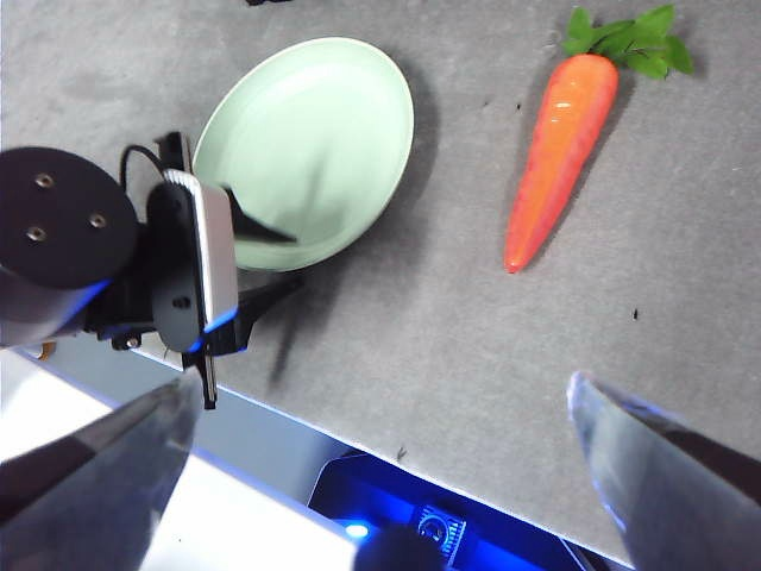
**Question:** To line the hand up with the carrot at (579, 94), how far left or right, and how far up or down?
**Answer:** Right 11.4 cm, then up 6.2 cm

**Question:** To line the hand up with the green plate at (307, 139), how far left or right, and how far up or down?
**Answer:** Left 6.8 cm, then up 2.3 cm

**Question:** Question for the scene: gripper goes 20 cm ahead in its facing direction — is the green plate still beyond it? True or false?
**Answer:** True

